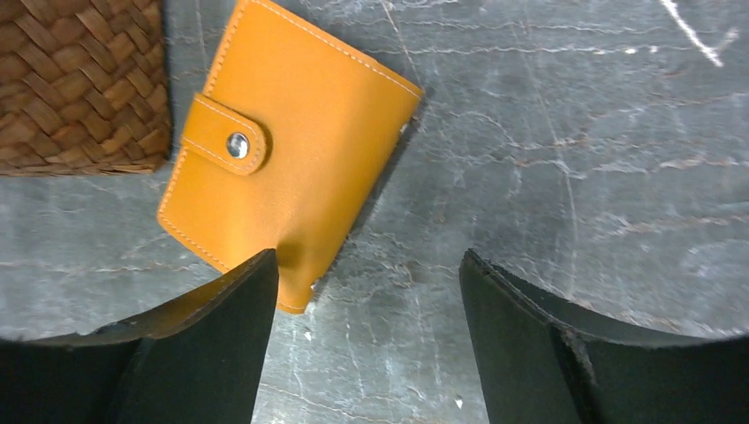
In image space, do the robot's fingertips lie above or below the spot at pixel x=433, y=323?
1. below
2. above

2.

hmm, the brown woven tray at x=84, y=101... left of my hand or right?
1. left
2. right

1.

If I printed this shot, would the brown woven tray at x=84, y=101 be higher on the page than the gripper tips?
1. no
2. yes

2.

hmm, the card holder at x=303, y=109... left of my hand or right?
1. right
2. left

2.

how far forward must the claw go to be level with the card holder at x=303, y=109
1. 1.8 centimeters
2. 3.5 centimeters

2.

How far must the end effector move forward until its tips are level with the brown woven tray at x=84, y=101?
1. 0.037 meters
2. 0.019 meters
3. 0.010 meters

1.

